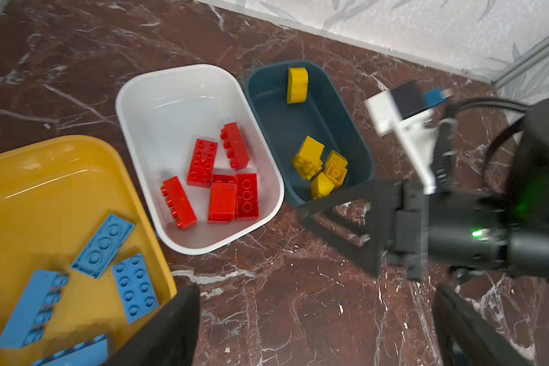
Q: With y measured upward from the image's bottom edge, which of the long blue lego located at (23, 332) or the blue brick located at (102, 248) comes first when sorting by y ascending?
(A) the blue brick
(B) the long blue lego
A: (B)
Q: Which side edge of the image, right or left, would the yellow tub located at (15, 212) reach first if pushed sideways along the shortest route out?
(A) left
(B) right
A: (A)
